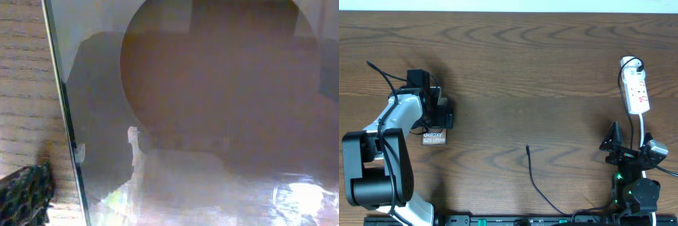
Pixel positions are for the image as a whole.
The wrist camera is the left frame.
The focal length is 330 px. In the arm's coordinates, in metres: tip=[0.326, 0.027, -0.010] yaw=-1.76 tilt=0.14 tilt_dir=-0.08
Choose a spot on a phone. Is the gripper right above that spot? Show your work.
Phone: pixel (225, 72)
Going straight down, the gripper lands at: (213, 188)
Gap right in the image ≈ 0.002 m
Gap up in the image ≈ 0.036 m
Image right, in the arm's axes = (cos(yaw), sin(yaw)) = (cos(-1.76), sin(-1.76)) = (-0.188, -0.982)
Image up, in the arm's axes = (-sin(yaw), cos(yaw)) = (0.982, -0.188)
Move = gap right × image right + gap up × image up = 0.002 × (-0.188, -0.982) + 0.036 × (0.982, -0.188) = (0.035, -0.009) m
Goal = tip + move = (0.326, 0.027) + (0.035, -0.009) = (0.361, 0.018) m
Length of the move = √(0.035² + (-0.009)²) = 0.036 m
Lined up (within 0.02 m)? 0.036 ≥ 0.02, so no
